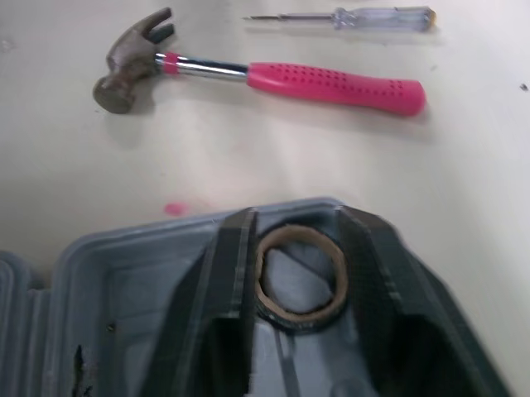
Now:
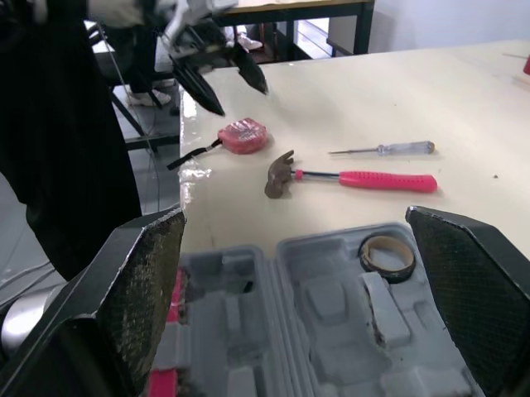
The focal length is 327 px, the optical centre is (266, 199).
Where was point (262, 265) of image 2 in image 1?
[20, 306]
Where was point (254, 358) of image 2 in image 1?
out of view
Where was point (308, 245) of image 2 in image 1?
[142, 245]
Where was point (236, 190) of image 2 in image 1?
[50, 90]
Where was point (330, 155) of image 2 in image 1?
[245, 21]
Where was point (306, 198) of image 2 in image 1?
[180, 117]
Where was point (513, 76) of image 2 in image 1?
out of view
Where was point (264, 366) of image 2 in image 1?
out of view
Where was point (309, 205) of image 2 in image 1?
[181, 133]
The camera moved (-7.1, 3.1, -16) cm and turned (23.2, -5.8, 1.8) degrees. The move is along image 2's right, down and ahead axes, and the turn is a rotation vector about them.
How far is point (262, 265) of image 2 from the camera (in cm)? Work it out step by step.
Match in image 1: (20, 306)
Lens distortion: small
Without the rotation = (20, 306) rotated by (-23.2, 5.8, -1.8) degrees = (21, 479)
Parallax in x = 21 - 262 = -241 px
Pixels from centre = 21 - 266 = -245 px
Depth = (focal length * move right - pixels from centre * move ahead) / parallax = (327 * (-7.1) - (-245) * (-16)) / (-241) = (-2321.7 - 3920) / (-241) = -6241.7 / (-241) = 25.9 cm
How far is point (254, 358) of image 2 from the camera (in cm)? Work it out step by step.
Match in image 1: out of view, so can't triangulate
Estimated depth ~ 20.6 cm
